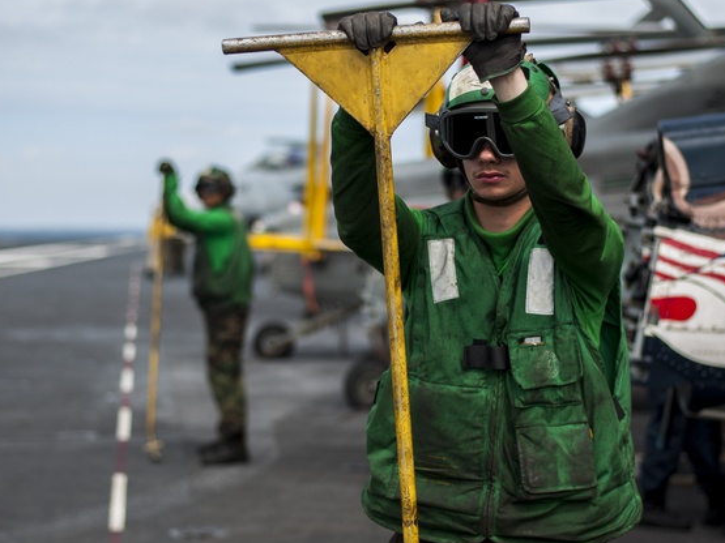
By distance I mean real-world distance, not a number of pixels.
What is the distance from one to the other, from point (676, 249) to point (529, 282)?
2582 millimetres

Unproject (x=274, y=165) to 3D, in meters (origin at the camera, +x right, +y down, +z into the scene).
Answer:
(-2.28, -2.78, 35.68)

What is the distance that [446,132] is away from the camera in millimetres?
3150

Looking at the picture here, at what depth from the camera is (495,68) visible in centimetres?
280

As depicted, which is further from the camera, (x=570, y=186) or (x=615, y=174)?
(x=615, y=174)

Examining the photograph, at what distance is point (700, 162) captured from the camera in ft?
19.2

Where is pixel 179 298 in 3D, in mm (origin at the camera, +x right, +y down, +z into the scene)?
(-4059, 594, 30383)

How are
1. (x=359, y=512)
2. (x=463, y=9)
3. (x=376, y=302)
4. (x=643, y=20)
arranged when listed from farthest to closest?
(x=643, y=20), (x=376, y=302), (x=359, y=512), (x=463, y=9)

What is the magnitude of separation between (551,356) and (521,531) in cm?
40

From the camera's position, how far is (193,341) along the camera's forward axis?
67.0ft

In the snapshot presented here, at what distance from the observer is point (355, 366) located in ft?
43.5

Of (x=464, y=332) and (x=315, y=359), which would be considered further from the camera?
(x=315, y=359)

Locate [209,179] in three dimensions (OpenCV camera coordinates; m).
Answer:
(-1.17, -0.71, 10.49)

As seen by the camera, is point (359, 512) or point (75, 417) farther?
point (75, 417)

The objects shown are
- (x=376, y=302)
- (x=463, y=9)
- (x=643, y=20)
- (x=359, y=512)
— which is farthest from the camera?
(x=643, y=20)

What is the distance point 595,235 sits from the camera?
9.97 feet

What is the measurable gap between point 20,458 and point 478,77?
817 centimetres

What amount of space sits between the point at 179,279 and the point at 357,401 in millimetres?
26794

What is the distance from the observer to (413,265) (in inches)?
129

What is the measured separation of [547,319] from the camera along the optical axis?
10.4 feet

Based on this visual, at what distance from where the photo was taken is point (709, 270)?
5.46m

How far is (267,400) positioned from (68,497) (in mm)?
5171

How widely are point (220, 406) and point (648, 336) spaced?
5.29 meters
